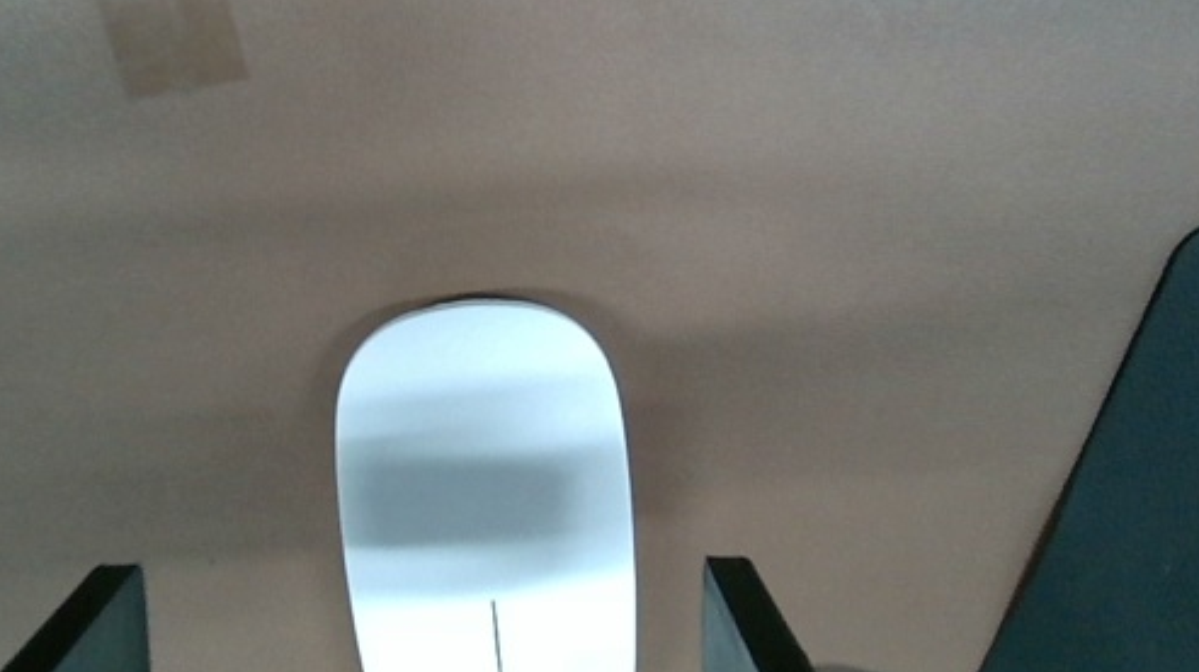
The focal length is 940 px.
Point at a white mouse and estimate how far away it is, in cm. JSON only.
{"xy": [484, 474], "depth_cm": 18.8}
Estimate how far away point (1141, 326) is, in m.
0.202
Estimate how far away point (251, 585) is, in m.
0.212
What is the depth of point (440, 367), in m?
0.185
